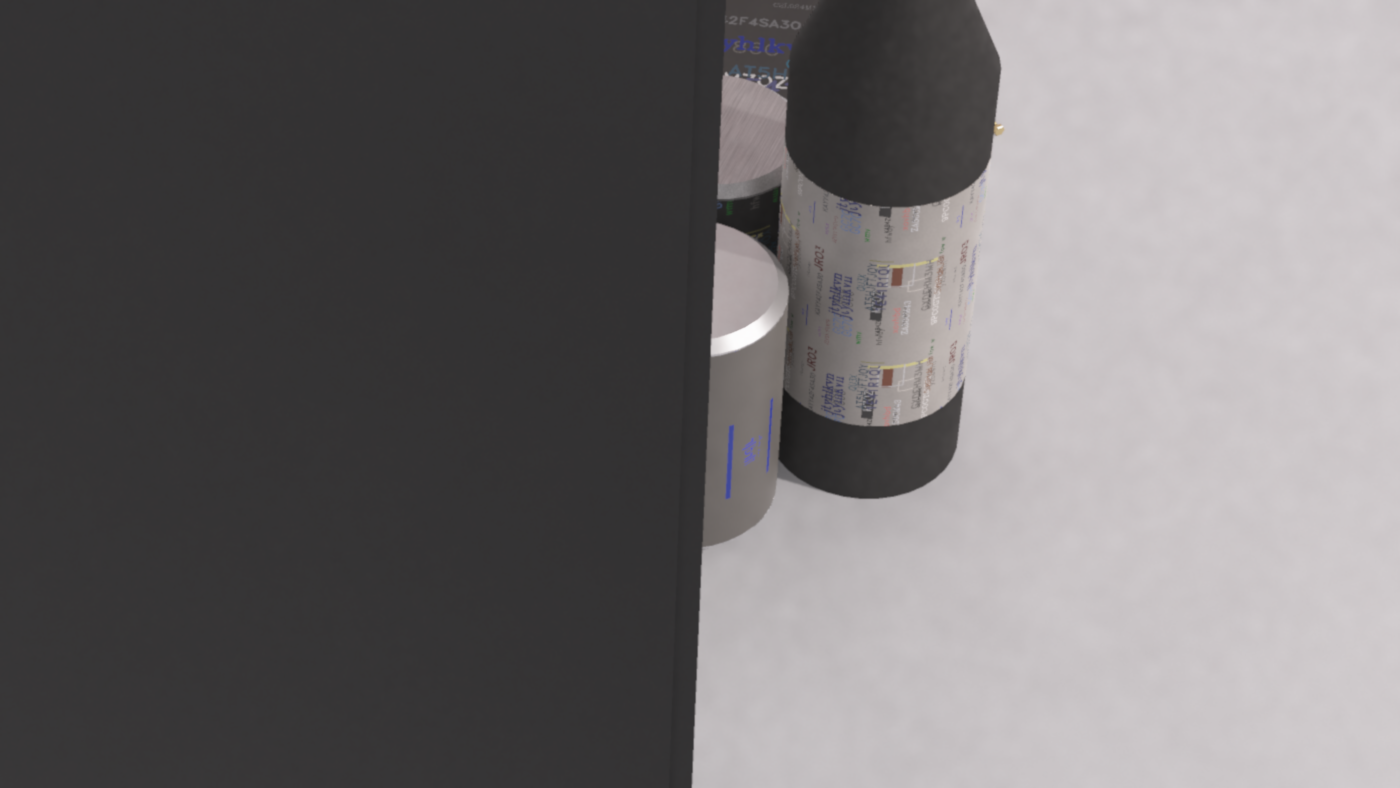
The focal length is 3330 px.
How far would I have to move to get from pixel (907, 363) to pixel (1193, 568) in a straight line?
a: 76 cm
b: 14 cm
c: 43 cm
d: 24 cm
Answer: b
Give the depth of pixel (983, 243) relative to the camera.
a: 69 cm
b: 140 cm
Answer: b
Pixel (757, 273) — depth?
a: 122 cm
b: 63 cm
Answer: a
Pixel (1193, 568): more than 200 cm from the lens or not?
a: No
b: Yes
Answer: a
